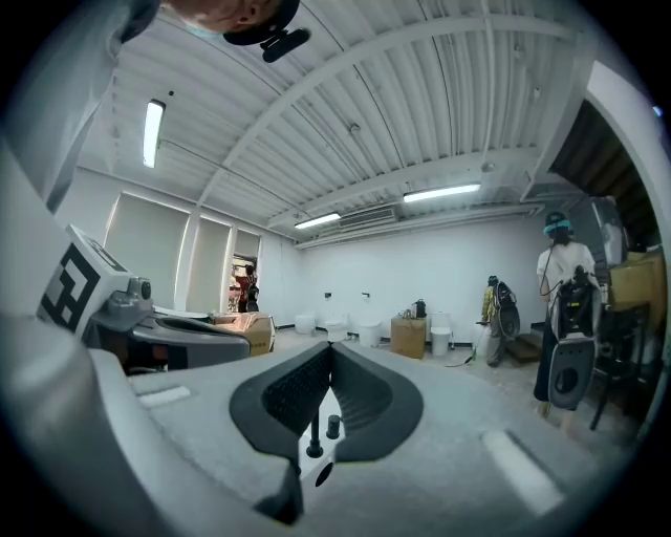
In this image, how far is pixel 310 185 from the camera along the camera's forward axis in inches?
99.23

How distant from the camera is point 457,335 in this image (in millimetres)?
2449

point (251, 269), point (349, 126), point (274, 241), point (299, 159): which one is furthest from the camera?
point (274, 241)

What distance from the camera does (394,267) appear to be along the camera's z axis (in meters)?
3.38

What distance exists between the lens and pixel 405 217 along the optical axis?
345.6 cm

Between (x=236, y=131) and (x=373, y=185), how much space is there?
199.9 centimetres

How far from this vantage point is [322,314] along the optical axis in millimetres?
4246

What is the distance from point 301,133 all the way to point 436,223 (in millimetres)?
2912

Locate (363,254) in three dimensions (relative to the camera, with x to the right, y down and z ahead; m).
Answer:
(0.750, -0.242, 3.868)

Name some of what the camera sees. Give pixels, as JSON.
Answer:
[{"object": "person", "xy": [562, 276]}, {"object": "black tap knobs", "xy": [314, 432]}]

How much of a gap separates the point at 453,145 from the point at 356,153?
1.26 meters

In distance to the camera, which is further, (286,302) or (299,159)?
(286,302)

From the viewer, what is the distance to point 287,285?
4.48 metres

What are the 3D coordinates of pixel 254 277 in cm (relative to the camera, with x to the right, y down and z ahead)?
(-169.5, 28.7, 321.6)

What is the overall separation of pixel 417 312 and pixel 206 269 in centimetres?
435.8

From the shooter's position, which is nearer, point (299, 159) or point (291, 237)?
point (299, 159)

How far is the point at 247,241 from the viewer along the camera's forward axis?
3689 millimetres

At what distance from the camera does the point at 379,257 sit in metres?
3.63
